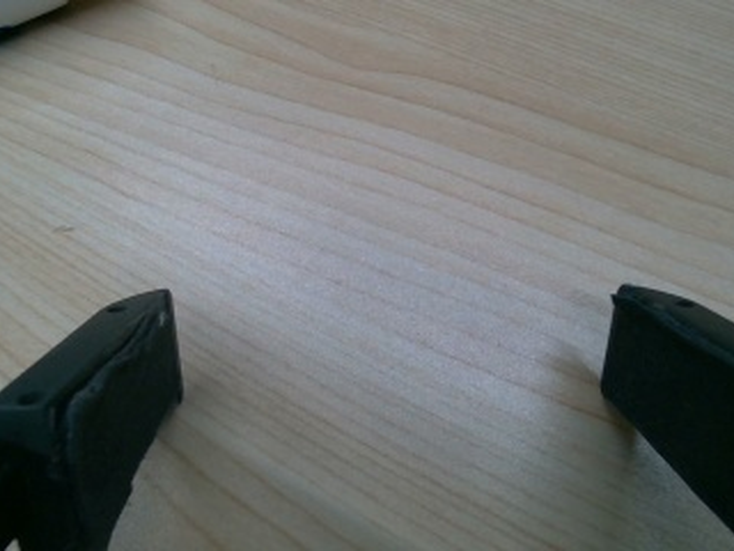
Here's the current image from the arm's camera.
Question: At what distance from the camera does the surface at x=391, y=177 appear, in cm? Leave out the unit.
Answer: 12.6

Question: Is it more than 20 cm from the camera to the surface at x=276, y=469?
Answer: no

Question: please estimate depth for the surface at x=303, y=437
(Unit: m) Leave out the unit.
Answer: 0.096

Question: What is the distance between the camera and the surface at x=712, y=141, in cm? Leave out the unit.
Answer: 13.6

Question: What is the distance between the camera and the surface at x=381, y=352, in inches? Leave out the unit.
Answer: 4.1

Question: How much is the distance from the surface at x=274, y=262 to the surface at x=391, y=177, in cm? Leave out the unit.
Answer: 3.7

